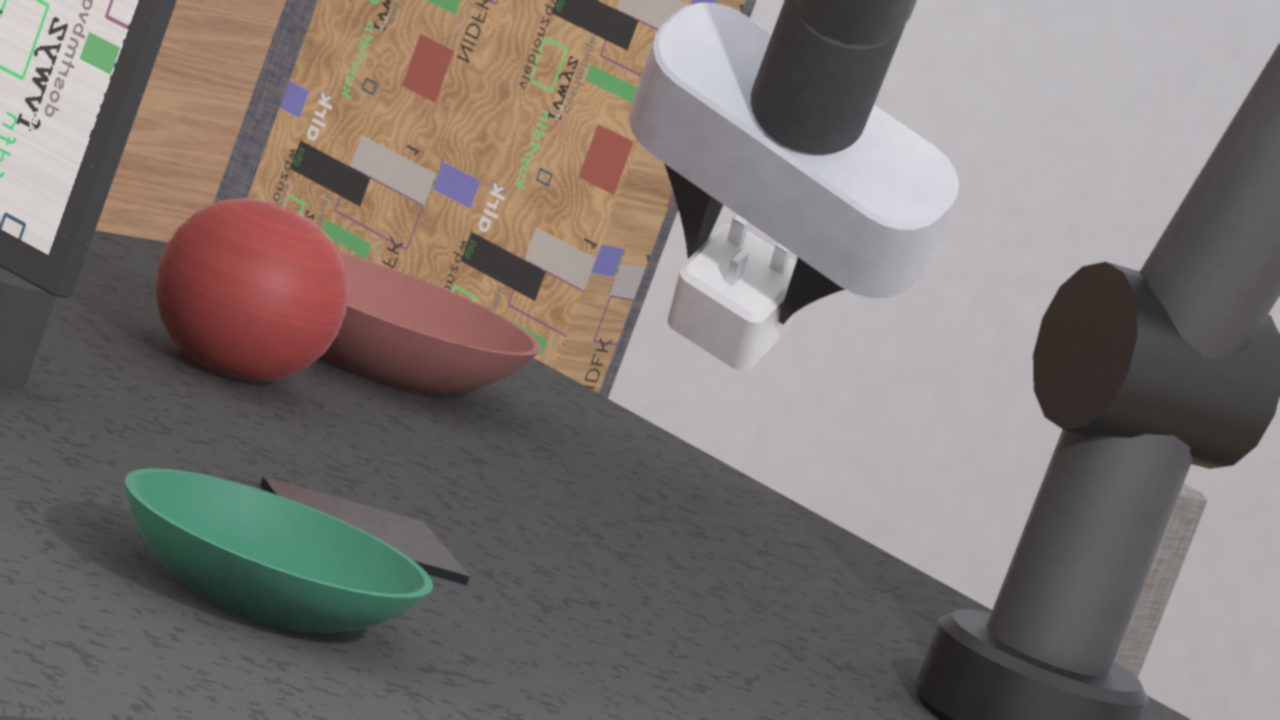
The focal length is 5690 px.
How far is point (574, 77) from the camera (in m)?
3.812
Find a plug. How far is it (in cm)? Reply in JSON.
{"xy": [733, 296], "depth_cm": 239.4}
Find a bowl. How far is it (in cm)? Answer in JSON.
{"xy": [422, 334], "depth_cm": 234.8}
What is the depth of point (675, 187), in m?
2.381
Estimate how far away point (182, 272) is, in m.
2.260
